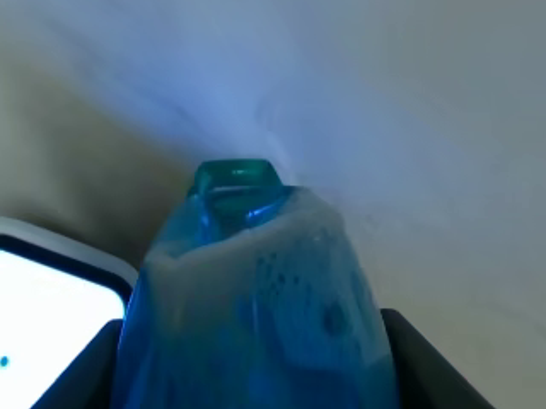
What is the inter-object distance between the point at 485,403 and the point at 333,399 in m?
0.018

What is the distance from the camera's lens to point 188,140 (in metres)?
0.214

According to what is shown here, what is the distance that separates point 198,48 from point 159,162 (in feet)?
0.193

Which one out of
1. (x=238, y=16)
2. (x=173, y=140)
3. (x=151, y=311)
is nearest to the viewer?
(x=151, y=311)

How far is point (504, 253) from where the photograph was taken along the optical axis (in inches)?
8.99

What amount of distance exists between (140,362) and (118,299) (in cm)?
15.1

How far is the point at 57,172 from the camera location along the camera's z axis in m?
0.241

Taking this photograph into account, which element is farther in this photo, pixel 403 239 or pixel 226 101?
pixel 403 239

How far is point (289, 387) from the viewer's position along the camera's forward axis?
0.226ft

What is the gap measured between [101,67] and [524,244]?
176 mm

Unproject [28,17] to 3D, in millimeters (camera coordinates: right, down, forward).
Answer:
(-86, -66, 185)

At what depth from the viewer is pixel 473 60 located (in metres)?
0.171

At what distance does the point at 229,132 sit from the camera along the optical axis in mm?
208

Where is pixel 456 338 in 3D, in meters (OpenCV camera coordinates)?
(0.088, 0.064, 0.276)

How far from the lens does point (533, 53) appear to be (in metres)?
0.166

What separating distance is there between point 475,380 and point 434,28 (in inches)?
8.05

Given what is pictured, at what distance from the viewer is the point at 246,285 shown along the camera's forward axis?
7.6 centimetres

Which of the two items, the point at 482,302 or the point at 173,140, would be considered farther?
the point at 482,302

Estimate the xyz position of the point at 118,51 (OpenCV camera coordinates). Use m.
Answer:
(-0.055, -0.054, 0.189)

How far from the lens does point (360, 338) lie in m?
0.078

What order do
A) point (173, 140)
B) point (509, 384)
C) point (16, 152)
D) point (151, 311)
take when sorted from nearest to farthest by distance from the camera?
point (151, 311) → point (173, 140) → point (16, 152) → point (509, 384)

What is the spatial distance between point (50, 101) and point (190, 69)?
63 millimetres

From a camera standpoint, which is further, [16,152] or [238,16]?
[16,152]
